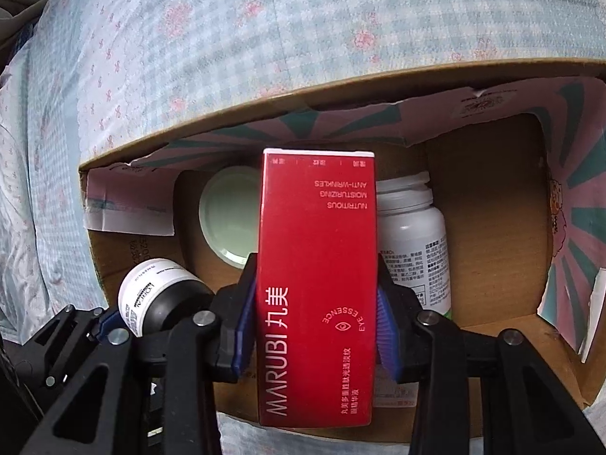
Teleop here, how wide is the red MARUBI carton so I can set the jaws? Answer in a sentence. The width across the red MARUBI carton works out to 1.5in.
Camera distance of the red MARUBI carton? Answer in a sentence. Looking through the camera, the red MARUBI carton is about 3.5in away.
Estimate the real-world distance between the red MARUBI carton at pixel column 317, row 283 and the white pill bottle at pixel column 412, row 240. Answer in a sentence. Measured in 3D, the distance from the red MARUBI carton to the white pill bottle is 3.0in.
